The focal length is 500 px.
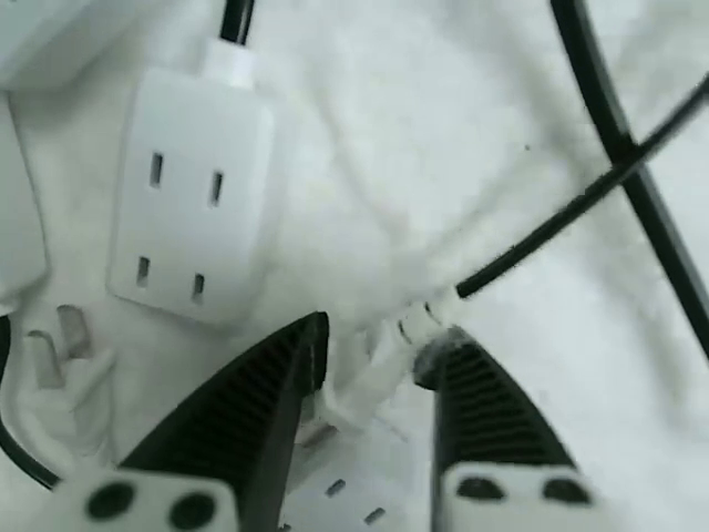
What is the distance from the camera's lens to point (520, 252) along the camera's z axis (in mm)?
112

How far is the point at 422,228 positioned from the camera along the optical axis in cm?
11.7

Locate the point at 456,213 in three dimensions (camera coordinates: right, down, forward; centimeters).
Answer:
(2.5, -1.0, 11.4)

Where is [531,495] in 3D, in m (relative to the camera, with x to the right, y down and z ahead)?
(0.027, 0.034, 0.074)

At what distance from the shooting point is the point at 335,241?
0.122 m

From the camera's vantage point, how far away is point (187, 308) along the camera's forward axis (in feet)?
0.393

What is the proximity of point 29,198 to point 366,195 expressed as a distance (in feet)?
0.289

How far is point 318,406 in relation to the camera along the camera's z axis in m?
0.125

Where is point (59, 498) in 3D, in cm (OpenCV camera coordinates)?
(-4.1, 3.4, 7.1)

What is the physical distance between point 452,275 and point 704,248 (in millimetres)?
53

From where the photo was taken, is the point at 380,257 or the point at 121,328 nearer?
the point at 380,257

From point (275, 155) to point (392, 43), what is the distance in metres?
0.033

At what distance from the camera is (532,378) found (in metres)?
0.126

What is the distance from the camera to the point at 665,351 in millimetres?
118

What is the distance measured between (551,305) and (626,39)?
0.058 meters

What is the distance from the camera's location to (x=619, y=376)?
0.122 metres

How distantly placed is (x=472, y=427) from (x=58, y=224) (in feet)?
0.381

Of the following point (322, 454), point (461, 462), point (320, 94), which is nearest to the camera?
point (461, 462)

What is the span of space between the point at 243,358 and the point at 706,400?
11.0 centimetres

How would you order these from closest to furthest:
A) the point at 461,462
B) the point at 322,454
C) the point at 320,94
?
the point at 461,462 → the point at 320,94 → the point at 322,454

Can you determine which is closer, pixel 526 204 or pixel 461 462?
pixel 461 462

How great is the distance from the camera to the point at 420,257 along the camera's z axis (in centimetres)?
12.0
